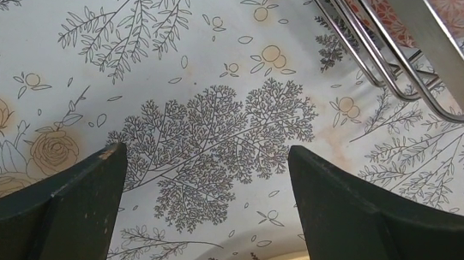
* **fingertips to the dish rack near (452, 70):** 9 cm
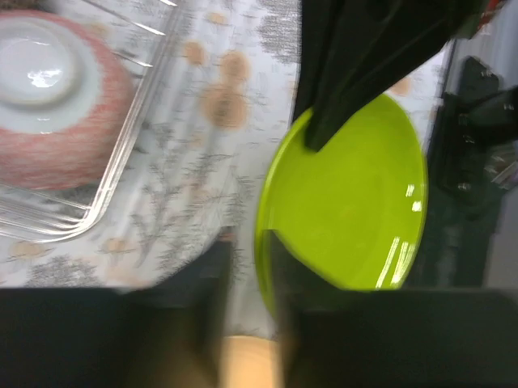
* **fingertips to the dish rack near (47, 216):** 17 cm
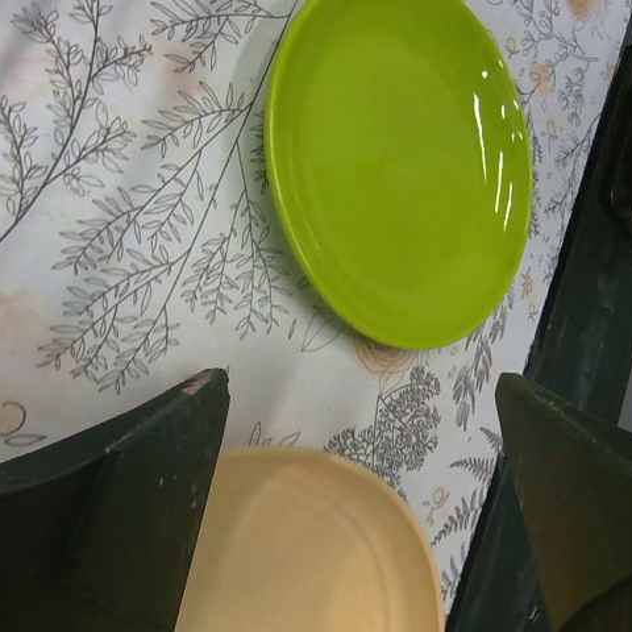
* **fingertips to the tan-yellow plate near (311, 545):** 9 cm
